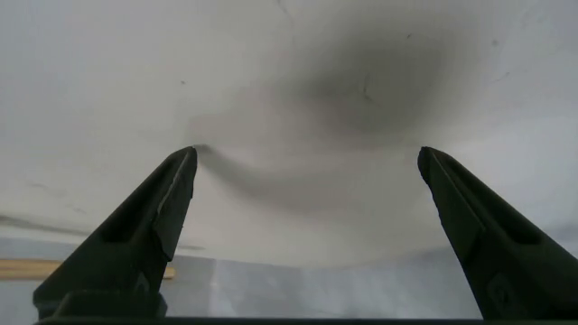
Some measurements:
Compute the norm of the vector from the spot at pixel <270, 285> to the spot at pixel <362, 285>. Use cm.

26.3 cm.

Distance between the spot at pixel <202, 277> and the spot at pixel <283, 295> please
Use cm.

25.8 cm.

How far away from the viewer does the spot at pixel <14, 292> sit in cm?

55.2 cm.

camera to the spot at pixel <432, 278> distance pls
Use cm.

61.9 cm.

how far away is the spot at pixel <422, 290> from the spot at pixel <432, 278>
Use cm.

3.2 cm.

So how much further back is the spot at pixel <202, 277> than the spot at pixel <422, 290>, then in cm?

26.0 cm.

